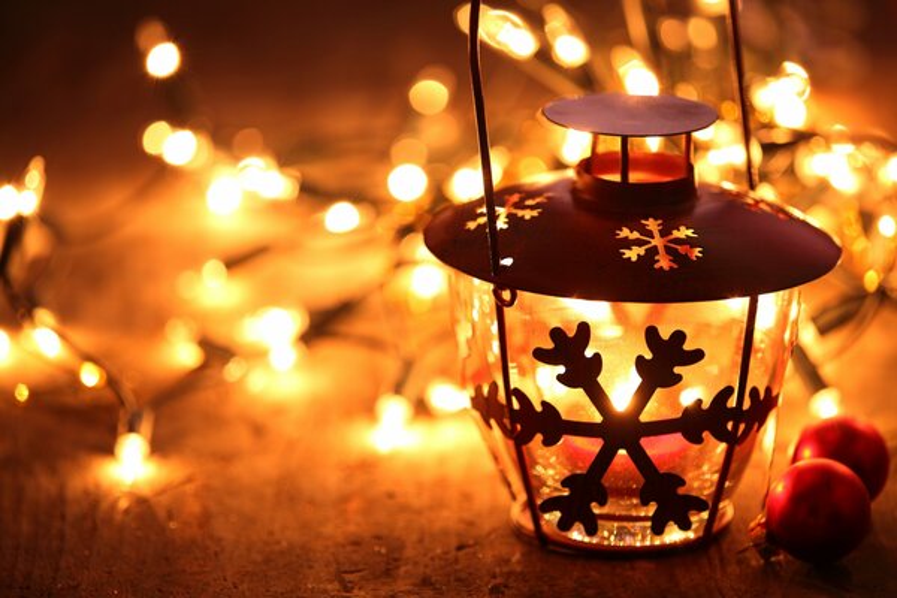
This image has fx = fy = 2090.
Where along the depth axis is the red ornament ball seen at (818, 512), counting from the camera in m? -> approx. 0.559 m
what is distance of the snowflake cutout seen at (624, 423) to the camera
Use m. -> approx. 0.545 m
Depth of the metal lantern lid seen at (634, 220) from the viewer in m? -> approx. 0.548 m
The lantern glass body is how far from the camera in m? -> approx. 0.554 m
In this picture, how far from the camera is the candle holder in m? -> approx. 0.558 m
